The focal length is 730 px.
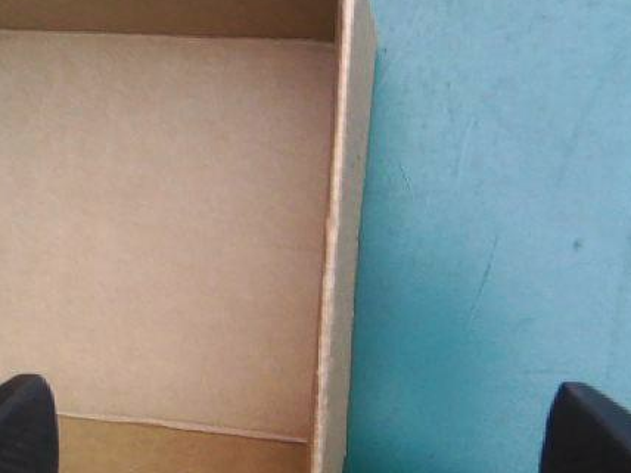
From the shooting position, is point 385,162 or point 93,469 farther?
point 385,162

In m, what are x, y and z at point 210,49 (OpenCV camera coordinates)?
(-0.047, -0.084, 0.325)

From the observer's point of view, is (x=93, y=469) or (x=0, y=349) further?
(x=0, y=349)

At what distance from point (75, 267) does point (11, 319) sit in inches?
1.52

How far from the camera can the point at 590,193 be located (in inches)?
11.98

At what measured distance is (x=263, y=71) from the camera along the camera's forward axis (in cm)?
32.2

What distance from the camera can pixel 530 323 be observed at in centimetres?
30.5

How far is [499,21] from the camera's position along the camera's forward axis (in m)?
0.31

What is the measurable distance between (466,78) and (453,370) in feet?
0.41

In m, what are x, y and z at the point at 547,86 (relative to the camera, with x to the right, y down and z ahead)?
(0.097, -0.063, 0.309)

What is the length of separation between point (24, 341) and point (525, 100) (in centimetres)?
24.4

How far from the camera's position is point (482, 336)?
1.007 feet

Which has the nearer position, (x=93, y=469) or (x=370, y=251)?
(x=93, y=469)

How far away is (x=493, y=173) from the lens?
0.31 metres

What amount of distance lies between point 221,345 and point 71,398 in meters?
0.07

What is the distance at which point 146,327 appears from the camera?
0.32 metres

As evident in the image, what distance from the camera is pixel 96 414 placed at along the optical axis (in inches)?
12.73

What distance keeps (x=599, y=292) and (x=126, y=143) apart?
213 mm

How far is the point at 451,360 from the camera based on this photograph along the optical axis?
0.31 meters

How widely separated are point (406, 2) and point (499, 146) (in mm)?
74

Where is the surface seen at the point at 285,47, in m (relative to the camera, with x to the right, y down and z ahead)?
(-0.013, -0.083, 0.321)
